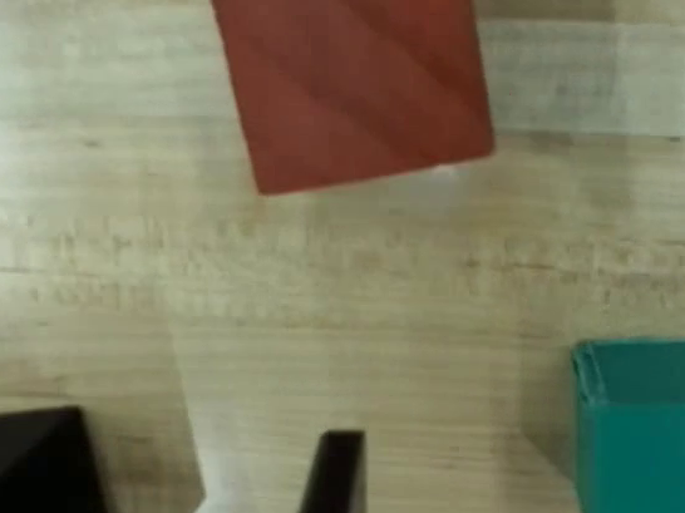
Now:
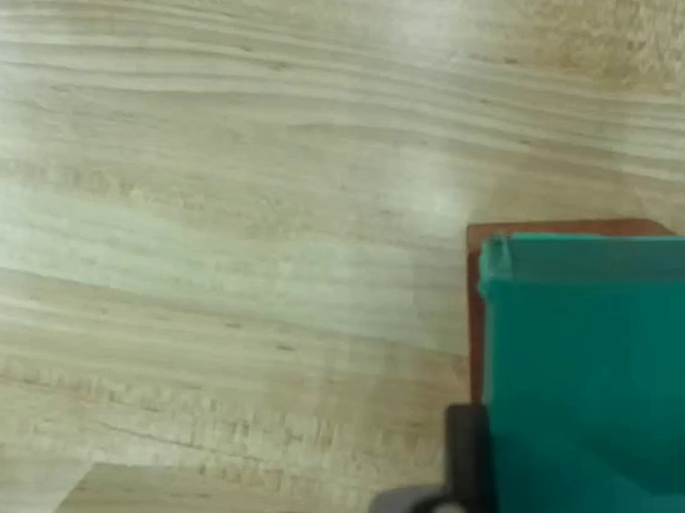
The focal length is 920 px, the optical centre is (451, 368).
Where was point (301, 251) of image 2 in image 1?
[82, 28]
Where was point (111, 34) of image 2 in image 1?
out of view
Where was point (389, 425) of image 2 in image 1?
[218, 215]
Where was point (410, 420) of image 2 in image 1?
[240, 206]
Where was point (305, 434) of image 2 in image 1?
[134, 238]
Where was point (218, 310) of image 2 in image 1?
[10, 112]
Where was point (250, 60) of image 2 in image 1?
out of view
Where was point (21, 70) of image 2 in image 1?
out of view
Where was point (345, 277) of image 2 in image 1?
[135, 51]
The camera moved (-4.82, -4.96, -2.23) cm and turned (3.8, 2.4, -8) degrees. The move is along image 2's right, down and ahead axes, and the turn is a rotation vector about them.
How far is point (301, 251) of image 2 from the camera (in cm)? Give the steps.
Same point in image 1: (82, 28)
Lens distortion: small
Corrected for the turn = (82, 28) rotated by (-3.8, -2.4, 8) degrees = (93, 41)
Parallax in y = 41 - 251 = -210 px
Pixels from centre = 41 - 368 = -327 px
Depth = (focal length × move down - pixels from centre × move ahead) / parallax = (920 × (-4.96) - (-327) × (-2.23)) / (-210) = (-4563.2 - 729.21) / (-210) = -5292.41 / (-210) = 25.2 cm
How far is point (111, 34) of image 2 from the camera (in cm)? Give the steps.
Same point in image 1: out of view, so can't triangulate
Depth ≈ 23.9 cm
